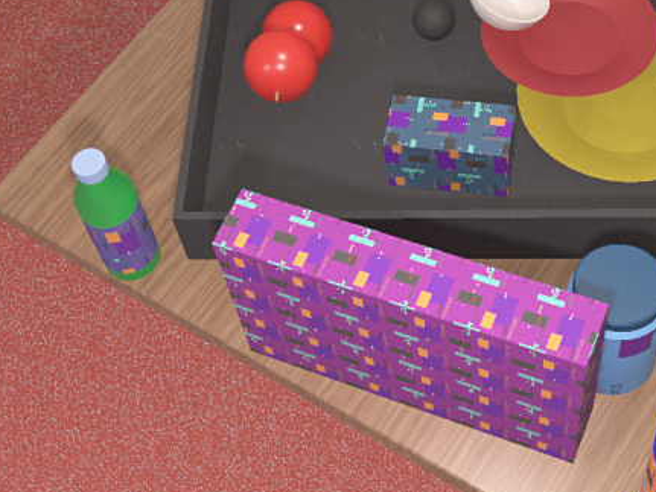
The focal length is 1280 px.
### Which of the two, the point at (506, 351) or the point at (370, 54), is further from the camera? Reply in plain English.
Ranking the point at (506, 351) and the point at (370, 54) by depth, the farther comes out as the point at (370, 54).

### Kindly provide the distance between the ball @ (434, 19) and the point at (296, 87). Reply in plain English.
Between the ball @ (434, 19) and the point at (296, 87), the distance is 0.18 metres.

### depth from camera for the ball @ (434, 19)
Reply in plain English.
In this image, the depth of the ball @ (434, 19) is roughly 1.36 metres.

